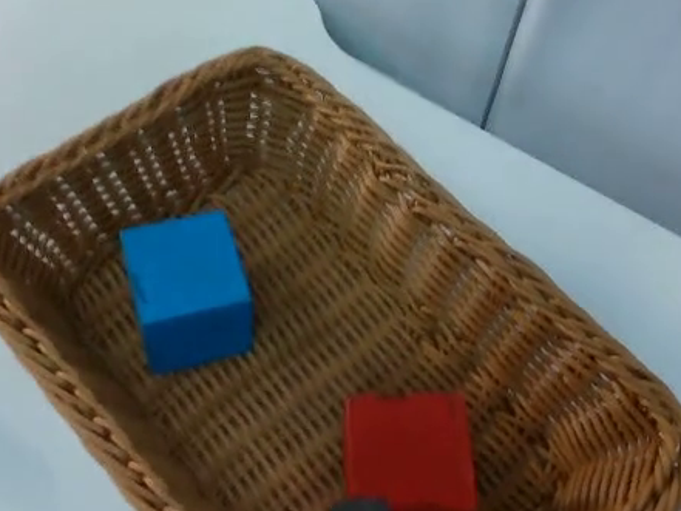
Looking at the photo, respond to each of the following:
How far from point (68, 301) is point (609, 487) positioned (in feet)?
0.853

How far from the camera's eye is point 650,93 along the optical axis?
0.498m

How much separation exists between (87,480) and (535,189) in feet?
0.919

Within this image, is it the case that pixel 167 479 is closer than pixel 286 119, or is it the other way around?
pixel 167 479

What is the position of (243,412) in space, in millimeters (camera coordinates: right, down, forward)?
(-45, 73, 430)

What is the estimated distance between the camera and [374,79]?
55.8cm

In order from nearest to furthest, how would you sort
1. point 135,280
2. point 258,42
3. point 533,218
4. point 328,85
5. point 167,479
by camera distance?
point 167,479
point 135,280
point 328,85
point 533,218
point 258,42

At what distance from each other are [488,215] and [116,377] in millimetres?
214

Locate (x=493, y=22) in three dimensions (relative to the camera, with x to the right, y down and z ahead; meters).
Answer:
(0.082, -0.125, 0.525)

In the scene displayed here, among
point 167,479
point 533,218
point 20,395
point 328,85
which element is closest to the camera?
point 167,479

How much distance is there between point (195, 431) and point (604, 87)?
0.278 metres

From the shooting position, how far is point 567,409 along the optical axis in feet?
1.371

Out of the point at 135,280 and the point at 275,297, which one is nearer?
the point at 135,280

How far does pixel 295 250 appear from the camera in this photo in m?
0.478

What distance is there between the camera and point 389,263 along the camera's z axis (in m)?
0.460

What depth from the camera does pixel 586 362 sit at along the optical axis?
401mm

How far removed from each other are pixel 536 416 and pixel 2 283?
0.243 meters

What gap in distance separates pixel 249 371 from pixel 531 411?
0.131m

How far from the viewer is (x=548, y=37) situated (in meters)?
0.511

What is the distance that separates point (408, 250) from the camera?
17.74 inches

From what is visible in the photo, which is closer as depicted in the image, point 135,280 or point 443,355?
point 135,280

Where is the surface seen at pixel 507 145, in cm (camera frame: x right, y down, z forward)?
(9.2, -6.1, 53.8)

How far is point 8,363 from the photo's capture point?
44.6 centimetres
